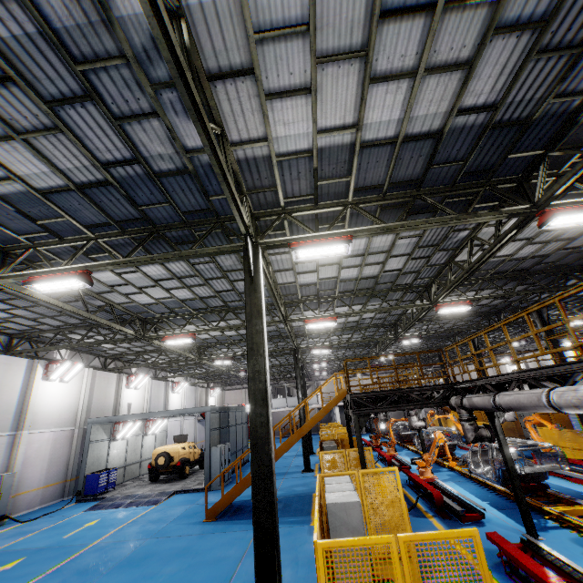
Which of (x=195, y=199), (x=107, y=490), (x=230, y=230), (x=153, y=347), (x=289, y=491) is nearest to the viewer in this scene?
(x=195, y=199)

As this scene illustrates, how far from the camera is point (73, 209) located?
25.0ft

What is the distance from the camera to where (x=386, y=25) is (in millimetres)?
4543

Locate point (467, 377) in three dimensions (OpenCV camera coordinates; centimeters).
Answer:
(2914, 1423, 4819)

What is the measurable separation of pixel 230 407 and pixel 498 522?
17.4 meters

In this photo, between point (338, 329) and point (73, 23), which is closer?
point (73, 23)

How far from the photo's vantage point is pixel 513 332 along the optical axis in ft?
100

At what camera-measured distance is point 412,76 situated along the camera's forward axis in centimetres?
523

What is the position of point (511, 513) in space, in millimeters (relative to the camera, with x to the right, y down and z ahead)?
(7234, 7294, 9586)

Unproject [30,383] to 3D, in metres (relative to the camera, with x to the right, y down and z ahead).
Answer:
(-15.01, 5.32, 16.77)

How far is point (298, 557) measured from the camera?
26.7 ft

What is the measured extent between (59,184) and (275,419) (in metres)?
48.1

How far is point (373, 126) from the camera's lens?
6.17 metres

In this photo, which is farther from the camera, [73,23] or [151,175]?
[151,175]

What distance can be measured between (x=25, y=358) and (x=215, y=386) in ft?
96.3

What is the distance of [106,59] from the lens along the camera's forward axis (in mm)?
4551

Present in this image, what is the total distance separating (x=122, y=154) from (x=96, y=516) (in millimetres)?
16636

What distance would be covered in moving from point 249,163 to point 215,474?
56.8 feet

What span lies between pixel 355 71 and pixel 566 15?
332 centimetres

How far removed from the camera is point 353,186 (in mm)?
7820

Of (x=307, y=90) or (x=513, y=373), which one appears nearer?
(x=307, y=90)

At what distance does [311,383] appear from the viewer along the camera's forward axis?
41438mm

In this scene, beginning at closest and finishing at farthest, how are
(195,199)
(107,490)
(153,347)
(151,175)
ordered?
(151,175), (195,199), (107,490), (153,347)
